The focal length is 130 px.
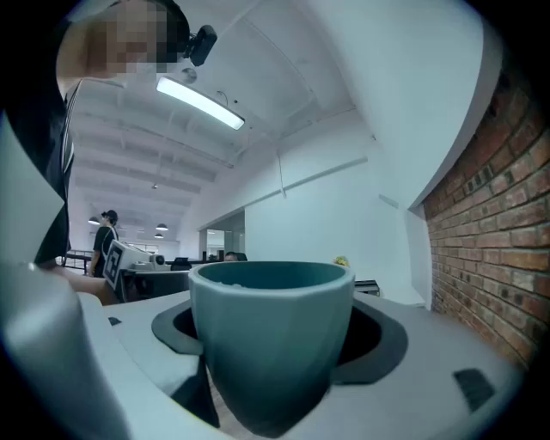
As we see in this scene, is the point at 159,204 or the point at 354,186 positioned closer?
the point at 354,186

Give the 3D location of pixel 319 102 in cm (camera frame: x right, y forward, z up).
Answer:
(67.0, 153.3, 181.7)

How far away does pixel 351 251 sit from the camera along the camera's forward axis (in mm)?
1300

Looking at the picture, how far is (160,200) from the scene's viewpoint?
14.872 feet

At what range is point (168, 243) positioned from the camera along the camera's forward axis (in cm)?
568.0

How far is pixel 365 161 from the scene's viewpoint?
129.5 cm

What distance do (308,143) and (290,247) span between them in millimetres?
1590

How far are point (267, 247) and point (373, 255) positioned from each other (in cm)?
150.6

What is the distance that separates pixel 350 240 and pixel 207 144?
10.865 feet

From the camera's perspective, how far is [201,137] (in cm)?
236.4

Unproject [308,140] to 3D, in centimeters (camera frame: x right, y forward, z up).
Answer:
(50.4, 180.6, 125.0)

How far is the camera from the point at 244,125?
7.021 feet

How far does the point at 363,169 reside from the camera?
1.31m

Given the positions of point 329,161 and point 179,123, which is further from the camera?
point 179,123

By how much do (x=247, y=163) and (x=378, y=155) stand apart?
8.138 feet

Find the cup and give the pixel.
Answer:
[271, 335]

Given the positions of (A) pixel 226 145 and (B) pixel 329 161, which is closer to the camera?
(B) pixel 329 161

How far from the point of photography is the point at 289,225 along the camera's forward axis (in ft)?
6.23
